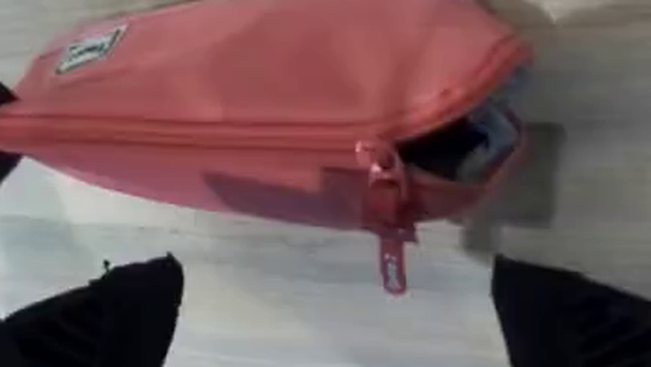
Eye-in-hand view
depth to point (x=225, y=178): 0.227 metres
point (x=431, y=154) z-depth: 0.219 metres
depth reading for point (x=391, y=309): 0.322 metres
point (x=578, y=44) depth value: 0.250 metres
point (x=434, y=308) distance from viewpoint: 0.312 metres
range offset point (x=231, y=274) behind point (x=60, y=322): 0.208 metres
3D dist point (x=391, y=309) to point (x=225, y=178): 0.130 metres
